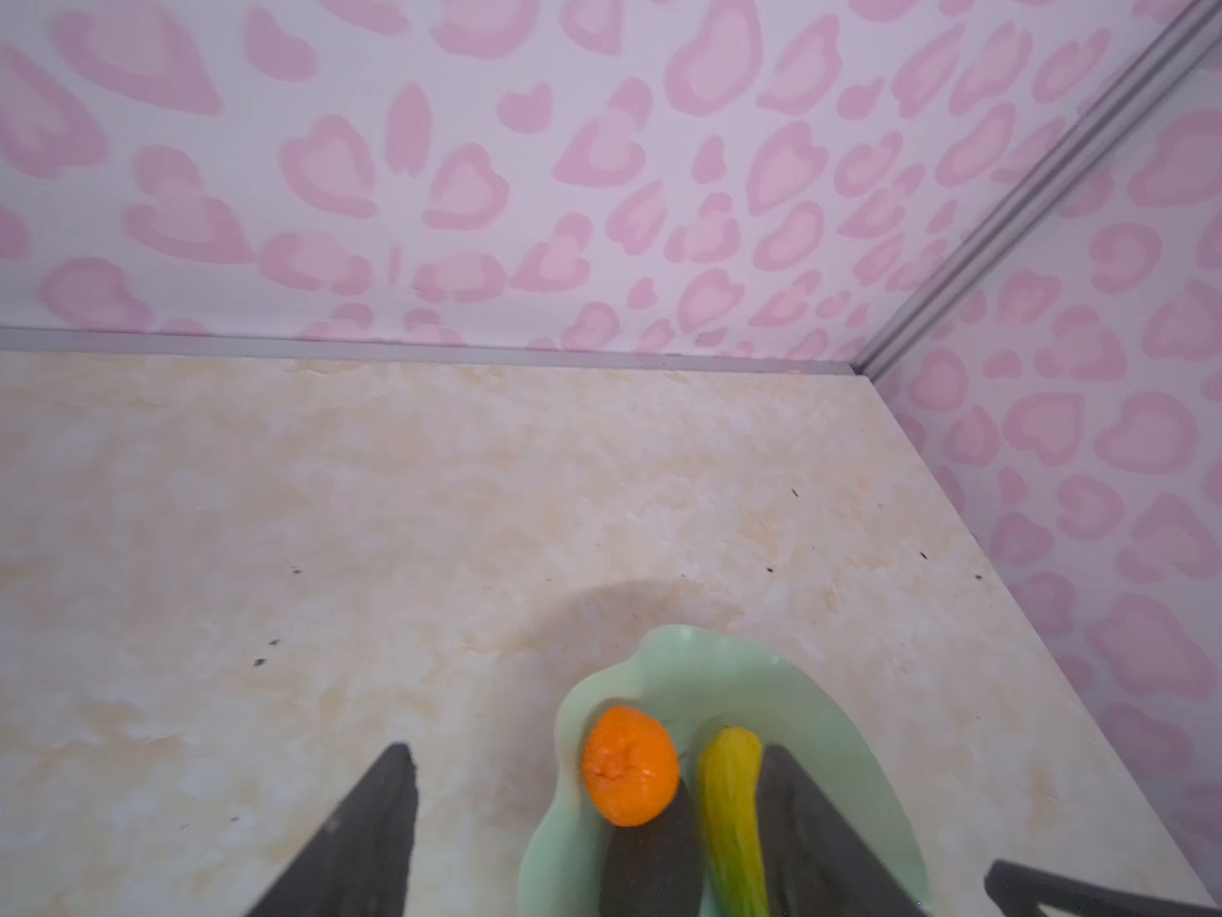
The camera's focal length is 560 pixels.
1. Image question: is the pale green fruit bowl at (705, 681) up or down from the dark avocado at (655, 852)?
up
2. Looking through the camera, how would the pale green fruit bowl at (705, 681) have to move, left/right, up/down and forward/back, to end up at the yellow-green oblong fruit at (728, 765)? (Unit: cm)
0.7 cm right; 3.5 cm down; 2.6 cm back
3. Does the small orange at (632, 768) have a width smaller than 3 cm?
no
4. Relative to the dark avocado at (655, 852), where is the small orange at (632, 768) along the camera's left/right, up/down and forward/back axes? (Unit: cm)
1.1 cm left; 3.9 cm up; 0.1 cm back
